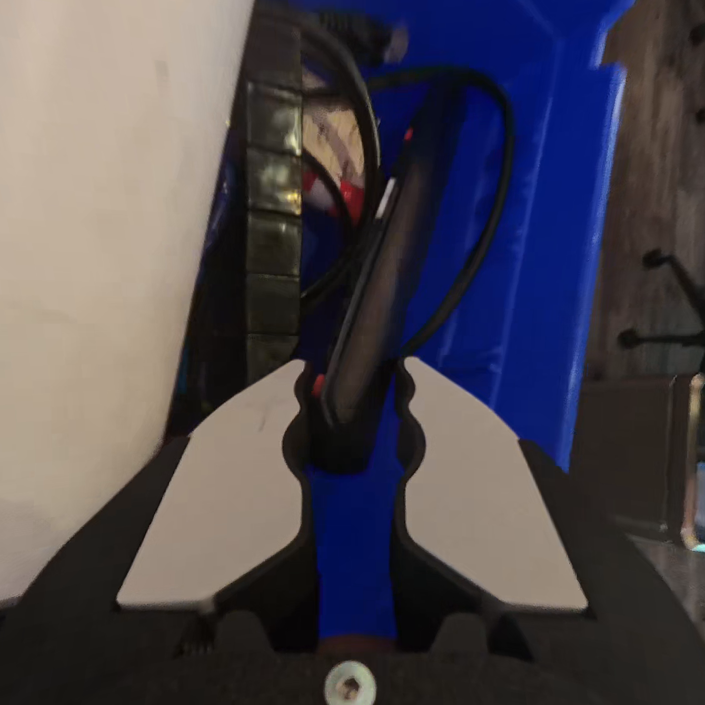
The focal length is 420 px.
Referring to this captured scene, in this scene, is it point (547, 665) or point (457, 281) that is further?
point (457, 281)

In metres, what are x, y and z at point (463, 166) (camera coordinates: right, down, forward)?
(0.049, -0.080, 0.193)

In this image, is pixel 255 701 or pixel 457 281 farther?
pixel 457 281

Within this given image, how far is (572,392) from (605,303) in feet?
5.437

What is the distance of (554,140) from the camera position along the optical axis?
16.3cm

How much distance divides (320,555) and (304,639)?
0.106 ft

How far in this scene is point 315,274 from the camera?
0.202 meters

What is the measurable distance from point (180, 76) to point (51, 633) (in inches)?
3.88

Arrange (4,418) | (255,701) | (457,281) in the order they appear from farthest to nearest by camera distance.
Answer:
(457,281), (4,418), (255,701)

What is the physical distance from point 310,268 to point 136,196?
4.70 inches

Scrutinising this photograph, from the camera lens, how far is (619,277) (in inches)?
63.10

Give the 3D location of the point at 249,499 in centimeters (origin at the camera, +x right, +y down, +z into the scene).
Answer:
(-1.9, 2.7, 7.6)

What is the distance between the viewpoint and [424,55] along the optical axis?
0.197 meters

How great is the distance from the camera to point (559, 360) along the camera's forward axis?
12.9cm

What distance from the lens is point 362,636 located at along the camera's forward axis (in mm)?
138

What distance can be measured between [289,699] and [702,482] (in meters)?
1.341

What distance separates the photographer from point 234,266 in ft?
0.442

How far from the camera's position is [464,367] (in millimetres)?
156

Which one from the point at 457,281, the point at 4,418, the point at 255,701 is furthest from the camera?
the point at 457,281

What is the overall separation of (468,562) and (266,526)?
34 mm

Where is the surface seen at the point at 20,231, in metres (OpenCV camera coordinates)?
(-0.052, -0.018, 0.069)

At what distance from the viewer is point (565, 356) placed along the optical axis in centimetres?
12.8
